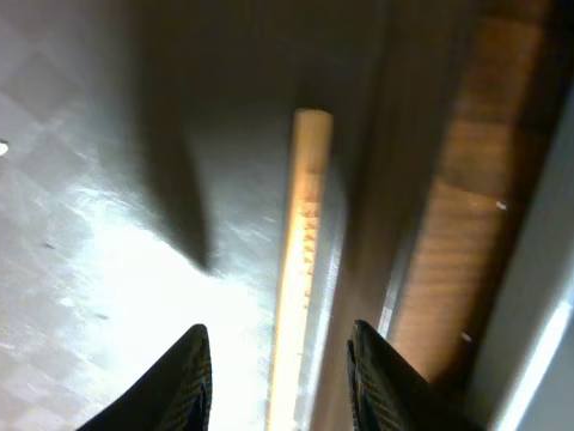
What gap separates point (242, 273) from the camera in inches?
4.27

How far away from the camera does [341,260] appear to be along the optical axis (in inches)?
4.37

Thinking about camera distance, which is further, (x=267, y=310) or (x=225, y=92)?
(x=267, y=310)

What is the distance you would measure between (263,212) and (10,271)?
6.8 centimetres

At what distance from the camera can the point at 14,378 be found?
0.113 meters

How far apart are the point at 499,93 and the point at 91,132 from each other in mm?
99

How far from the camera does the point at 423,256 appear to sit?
0.371 feet

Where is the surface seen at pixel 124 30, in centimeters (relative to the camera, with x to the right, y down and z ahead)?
(-3.4, -3.9, 8.0)

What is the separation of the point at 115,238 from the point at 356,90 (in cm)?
7.1

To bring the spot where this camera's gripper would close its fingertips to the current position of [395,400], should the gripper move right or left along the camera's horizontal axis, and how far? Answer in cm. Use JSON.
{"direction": "right", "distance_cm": 2.3}

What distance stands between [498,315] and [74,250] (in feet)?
0.421

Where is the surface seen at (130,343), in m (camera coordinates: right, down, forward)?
(-0.046, 0.038, 0.113)

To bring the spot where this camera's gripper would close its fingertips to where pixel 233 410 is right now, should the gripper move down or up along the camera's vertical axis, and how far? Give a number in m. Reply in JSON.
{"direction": "down", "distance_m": 0.031}

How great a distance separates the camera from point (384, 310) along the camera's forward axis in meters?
0.119

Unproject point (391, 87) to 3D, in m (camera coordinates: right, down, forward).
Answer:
(0.025, -0.030, 0.093)

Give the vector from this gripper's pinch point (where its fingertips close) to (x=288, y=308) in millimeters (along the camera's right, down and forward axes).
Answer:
(4, -7, 21)

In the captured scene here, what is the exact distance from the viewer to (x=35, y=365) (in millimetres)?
112

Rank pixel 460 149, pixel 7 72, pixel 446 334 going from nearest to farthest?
pixel 7 72 → pixel 460 149 → pixel 446 334

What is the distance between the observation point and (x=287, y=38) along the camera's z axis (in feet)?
0.279

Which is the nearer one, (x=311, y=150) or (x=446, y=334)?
(x=311, y=150)

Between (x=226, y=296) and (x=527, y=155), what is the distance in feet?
0.299

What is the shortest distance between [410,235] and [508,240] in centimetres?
3.2

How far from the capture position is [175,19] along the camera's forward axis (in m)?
0.080

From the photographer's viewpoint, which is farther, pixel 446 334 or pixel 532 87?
pixel 446 334

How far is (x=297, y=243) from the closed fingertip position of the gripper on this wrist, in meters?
0.030

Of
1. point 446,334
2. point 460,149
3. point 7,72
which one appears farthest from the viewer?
point 446,334

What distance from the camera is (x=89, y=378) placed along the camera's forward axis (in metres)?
0.116
